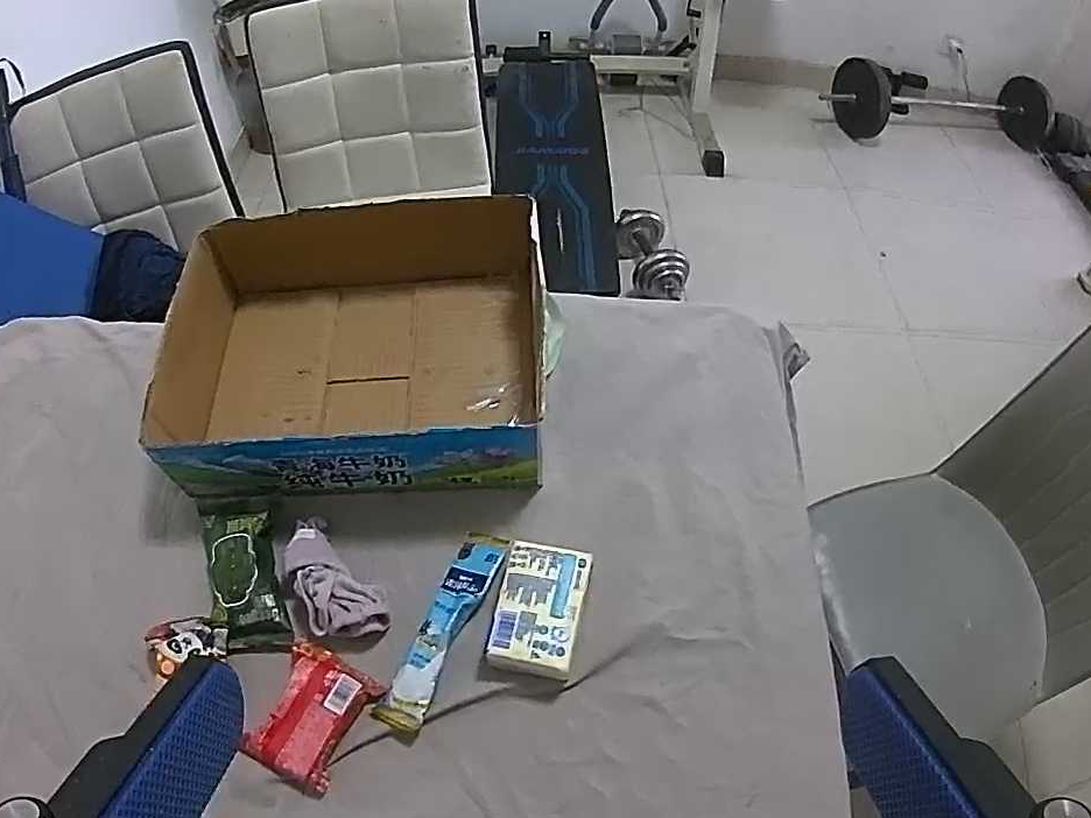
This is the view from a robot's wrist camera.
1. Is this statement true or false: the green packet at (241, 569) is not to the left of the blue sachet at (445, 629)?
false
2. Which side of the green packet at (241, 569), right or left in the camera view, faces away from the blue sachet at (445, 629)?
left
